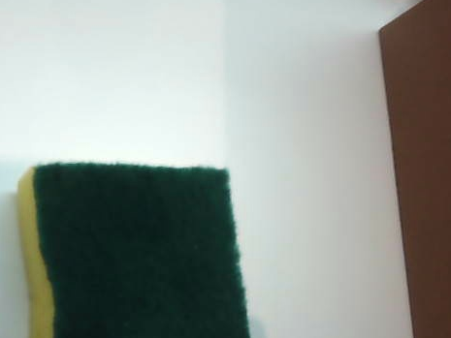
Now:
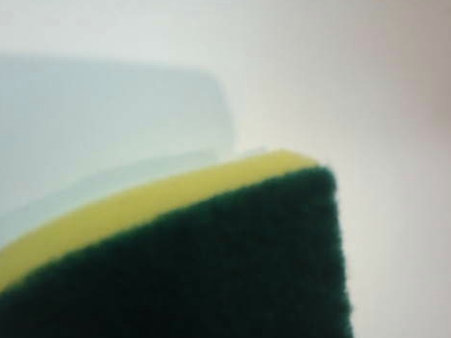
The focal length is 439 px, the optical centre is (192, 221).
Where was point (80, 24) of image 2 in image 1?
out of view
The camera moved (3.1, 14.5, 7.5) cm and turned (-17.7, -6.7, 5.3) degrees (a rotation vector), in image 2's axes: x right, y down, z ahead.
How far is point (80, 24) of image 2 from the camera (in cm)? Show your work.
Same point in image 1: out of view, so can't triangulate
Estimated depth ≈ 9.7 cm
